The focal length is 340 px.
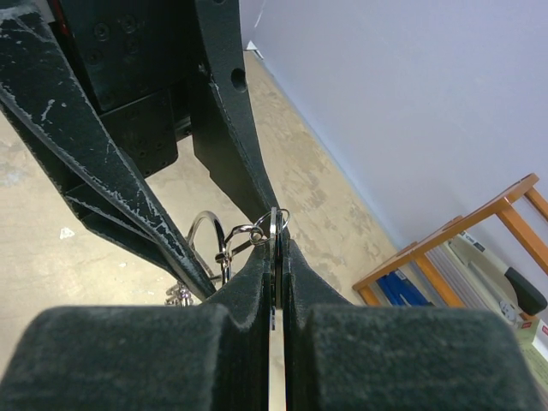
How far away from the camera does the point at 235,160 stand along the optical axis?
15.4cm

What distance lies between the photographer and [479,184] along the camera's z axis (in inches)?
22.47

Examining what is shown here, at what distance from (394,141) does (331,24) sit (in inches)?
11.00

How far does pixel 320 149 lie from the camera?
2.489ft

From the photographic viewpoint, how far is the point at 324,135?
2.568ft

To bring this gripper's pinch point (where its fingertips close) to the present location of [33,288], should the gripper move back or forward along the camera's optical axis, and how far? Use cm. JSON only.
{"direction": "forward", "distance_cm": 25.1}

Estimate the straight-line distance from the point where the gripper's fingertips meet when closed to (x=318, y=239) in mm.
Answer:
480

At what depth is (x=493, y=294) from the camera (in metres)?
0.486

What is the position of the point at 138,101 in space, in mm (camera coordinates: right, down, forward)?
(-60, -46, 142)

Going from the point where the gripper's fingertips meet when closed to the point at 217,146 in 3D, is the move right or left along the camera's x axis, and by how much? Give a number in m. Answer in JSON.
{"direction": "left", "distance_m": 0.028}

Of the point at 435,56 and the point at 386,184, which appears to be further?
the point at 386,184

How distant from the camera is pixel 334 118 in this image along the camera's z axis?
75.7 centimetres

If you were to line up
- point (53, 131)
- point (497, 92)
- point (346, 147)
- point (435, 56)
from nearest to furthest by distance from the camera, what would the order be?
point (53, 131) → point (497, 92) → point (435, 56) → point (346, 147)

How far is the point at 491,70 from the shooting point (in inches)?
20.19

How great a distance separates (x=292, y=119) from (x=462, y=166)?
371 millimetres

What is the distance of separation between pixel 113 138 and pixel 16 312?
363 millimetres

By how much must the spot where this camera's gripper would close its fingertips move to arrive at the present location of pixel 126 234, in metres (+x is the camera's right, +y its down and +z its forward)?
(-0.072, -0.004, 0.010)

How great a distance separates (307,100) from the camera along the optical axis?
2.623ft

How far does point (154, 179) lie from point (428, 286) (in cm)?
52.0

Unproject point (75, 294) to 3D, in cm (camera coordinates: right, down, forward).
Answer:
(-25.5, 10.6, 41.6)

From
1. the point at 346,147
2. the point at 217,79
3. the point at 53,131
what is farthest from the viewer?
the point at 346,147

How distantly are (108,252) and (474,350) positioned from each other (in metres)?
0.498

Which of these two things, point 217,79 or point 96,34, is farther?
point 217,79

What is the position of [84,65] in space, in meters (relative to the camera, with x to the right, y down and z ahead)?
(-0.067, -0.050, 0.115)

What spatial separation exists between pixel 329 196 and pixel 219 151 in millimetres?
548

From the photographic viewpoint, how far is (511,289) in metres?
0.463
